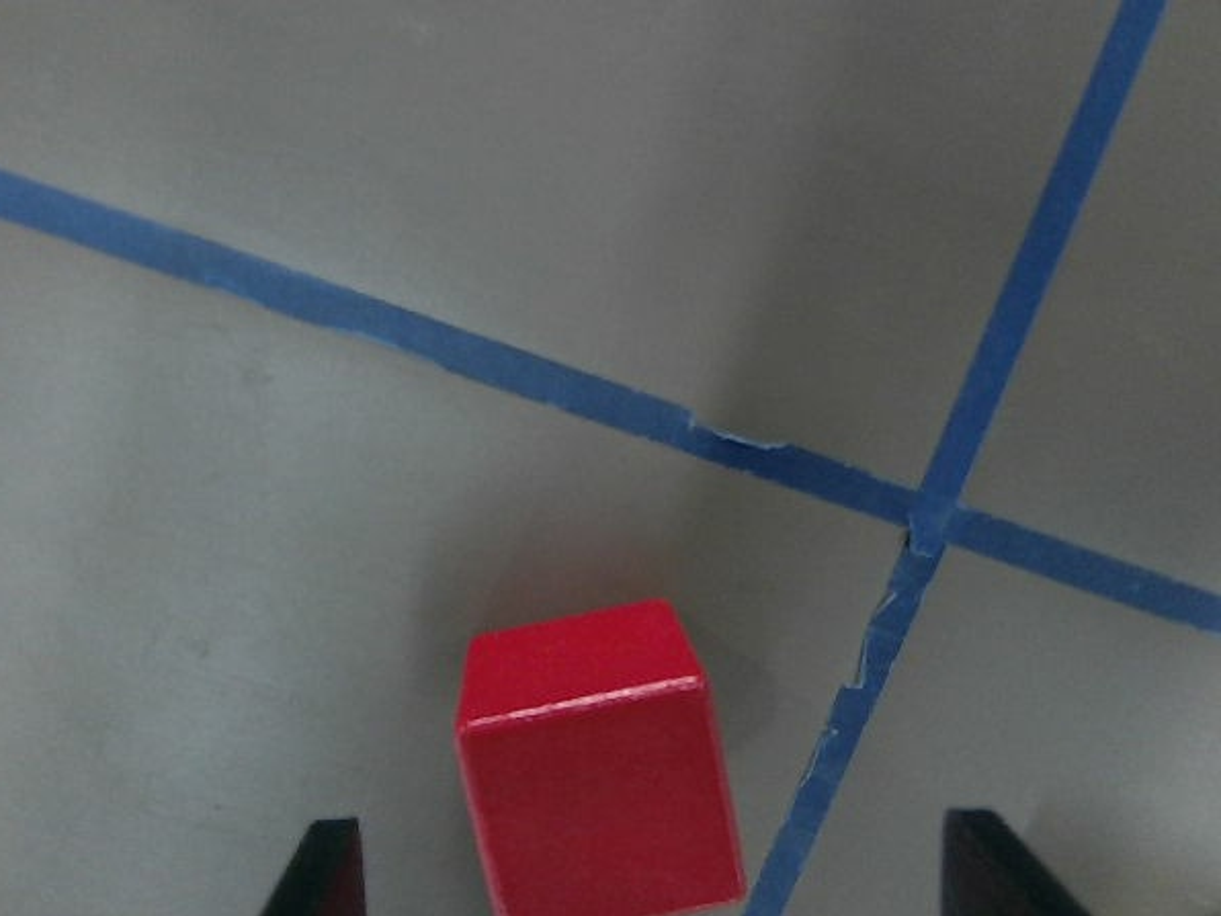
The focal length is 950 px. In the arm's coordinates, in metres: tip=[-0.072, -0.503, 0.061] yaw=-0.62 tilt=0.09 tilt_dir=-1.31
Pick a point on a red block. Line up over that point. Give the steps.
Red block: at (586, 722)
Spot straight below the gripper: (630, 782)
Gap right in the image ≈ -0.009 m
Gap up in the image ≈ 0.012 m
Image right, in the arm's axes = (cos(yaw), sin(yaw)) = (cos(-0.62), sin(-0.62)) = (0.814, -0.581)
Image up, in the arm's axes = (-sin(yaw), cos(yaw)) = (0.581, 0.814)
Move = gap right × image right + gap up × image up = -0.009 × (0.814, -0.581) + 0.012 × (0.581, 0.814) = (0.000, 0.015) m
Goal = tip + move = (-0.072, -0.503) + (0.000, 0.015) = (-0.072, -0.488) m
Length of the move = √(0.000² + 0.015²) = 0.015 m
Lined up before the move (within 0.02 m)? 0.015 < 0.02, so yes
